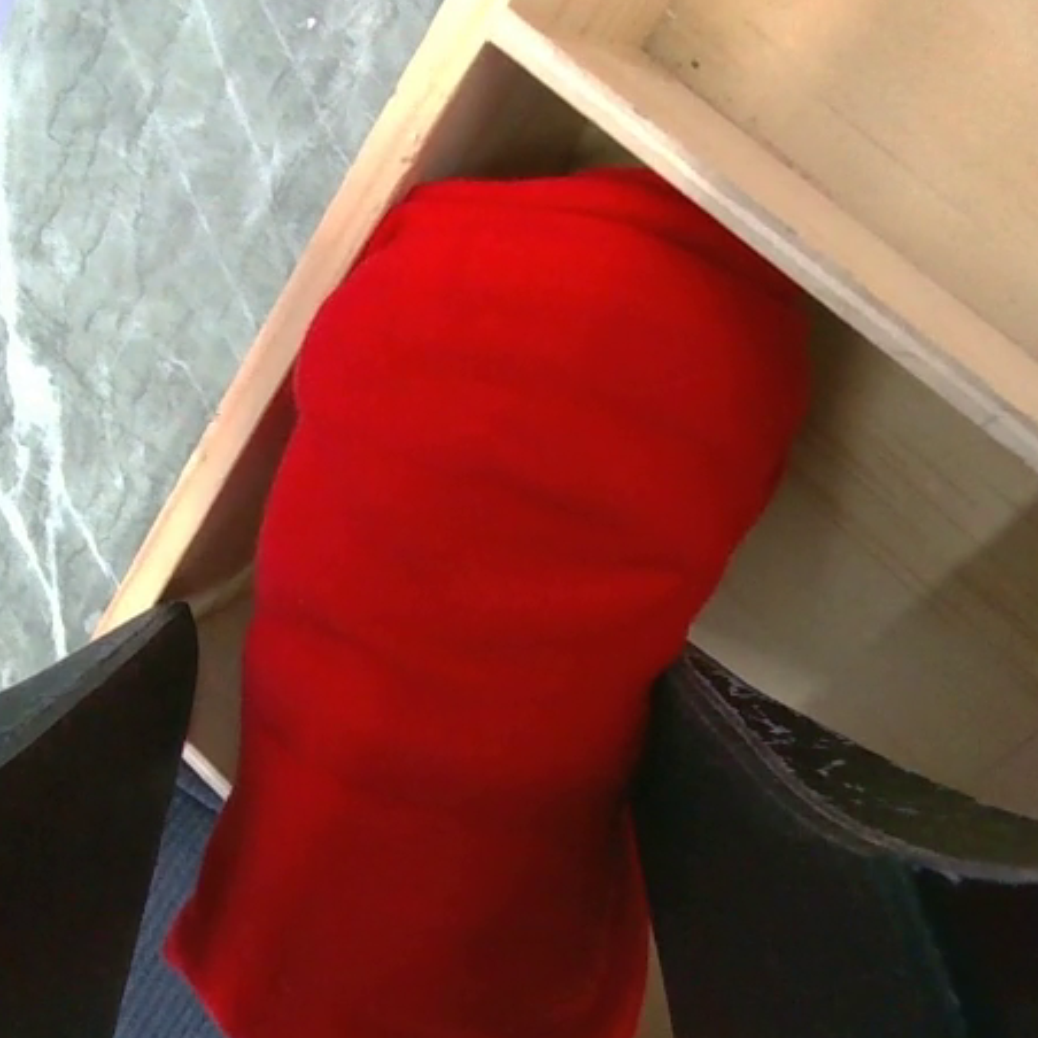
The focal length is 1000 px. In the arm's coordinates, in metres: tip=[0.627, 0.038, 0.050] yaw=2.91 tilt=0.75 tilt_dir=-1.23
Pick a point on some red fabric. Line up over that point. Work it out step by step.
Red fabric: at (554, 368)
Spot straight below the gripper: (400, 629)
Gap right in the image ≈ 0.032 m
Gap up in the image ≈ 0.044 m
Image right, in the arm's axes = (cos(yaw), sin(yaw)) = (cos(2.91), sin(2.91)) = (-0.973, 0.230)
Image up, in the arm's axes = (-sin(yaw), cos(yaw)) = (-0.230, -0.973)
Move = gap right × image right + gap up × image up = 0.032 × (-0.973, 0.230) + 0.044 × (-0.230, -0.973) = (-0.041, -0.035) m
Goal = tip + move = (0.627, 0.038) + (-0.041, -0.035) = (0.586, 0.003) m
Distance to move = √((-0.041)² + (-0.035)²) = 0.054 m
Lined up before moving (within 0.02 m)? 0.054 ≥ 0.02, so no
